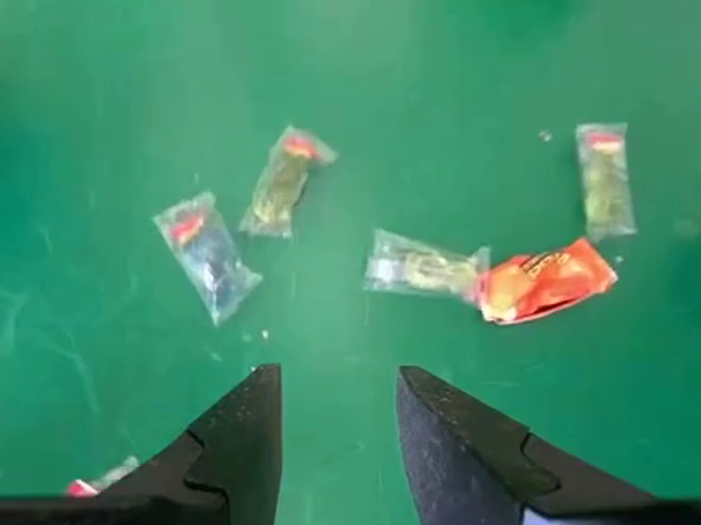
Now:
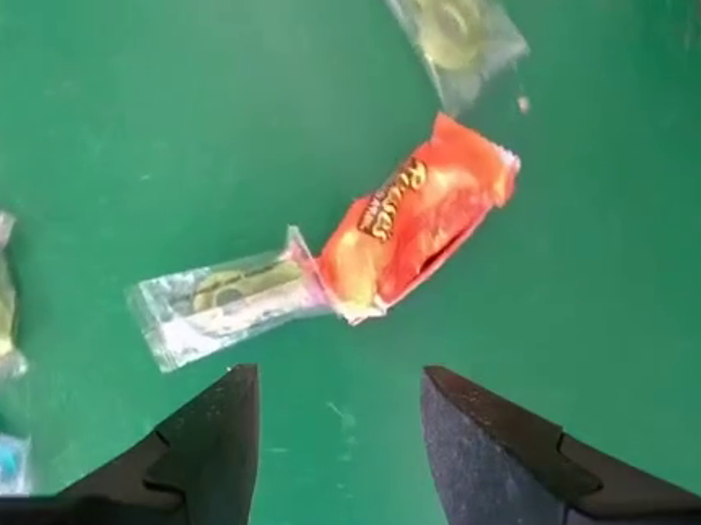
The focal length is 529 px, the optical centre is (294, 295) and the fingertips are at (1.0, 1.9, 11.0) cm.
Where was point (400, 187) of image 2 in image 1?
[552, 258]
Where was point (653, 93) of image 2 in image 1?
[682, 291]
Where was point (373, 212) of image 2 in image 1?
[532, 262]
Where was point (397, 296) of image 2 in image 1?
[517, 319]
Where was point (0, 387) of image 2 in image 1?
[265, 236]
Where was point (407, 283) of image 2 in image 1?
[525, 315]
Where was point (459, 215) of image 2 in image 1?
[574, 290]
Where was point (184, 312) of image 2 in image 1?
[397, 258]
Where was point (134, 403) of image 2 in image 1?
[330, 296]
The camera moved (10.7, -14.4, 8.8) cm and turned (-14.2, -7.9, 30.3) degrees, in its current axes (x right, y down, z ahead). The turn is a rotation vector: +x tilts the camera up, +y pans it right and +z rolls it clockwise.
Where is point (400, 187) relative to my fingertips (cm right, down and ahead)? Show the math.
In image 1: (552, 258)
Lens distortion: small
Corrected for the turn = (552, 258) rotated by (14.2, 7.9, -30.3) degrees = (571, -53)
Shift in y = -53 - 187 = -240 px
Pixels from centre = -53 - 295 = -348 px
Depth = (focal length * move down - pixels from centre * move ahead) / shift = (529 * (-14.4) - (-348) * 8.8) / (-240) = (-7617.6 - (-3062.4)) / (-240) = -4555.2 / (-240) = 19.0 cm
Right of the camera = (x - centre x) * depth / focal length = (400 - 294) * 19.0 / 529 = 3.8 cm
Down from the camera = (y - centre y) * depth / focal length = (187 - 295) * 19.0 / 529 = -3.9 cm
Offset = (right, down, depth) - fingertips = (3.8, -3.9, 19.0) - (1.0, 1.9, 11.0) = (2.8, -5.8, 8.0) cm
Is that point where the fingertips would close? no
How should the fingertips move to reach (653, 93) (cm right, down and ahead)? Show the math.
In image 1: (682, 291)
Lens distortion: small
Corrected for the turn = (682, 291) rotated by (14.2, 7.9, -30.3) degrees = (740, -111)
Shift in y = -111 - 93 = -204 px
Pixels from centre = -111 - 295 = -406 px
Depth = (focal length * move down - pixels from centre * move ahead) / shift = (529 * (-14.4) - (-406) * 8.8) / (-204) = (-7617.6 - (-3572.8)) / (-204) = -4044.8 / (-204) = 19.8 cm
Right of the camera: about 13.6 cm
Down from the camera: about -7.7 cm
Offset = (right, down, depth) - fingertips = (13.6, -7.7, 19.8) - (1.0, 1.9, 11.0) = (12.6, -9.6, 8.8) cm
Is that point where the fingertips would close? no
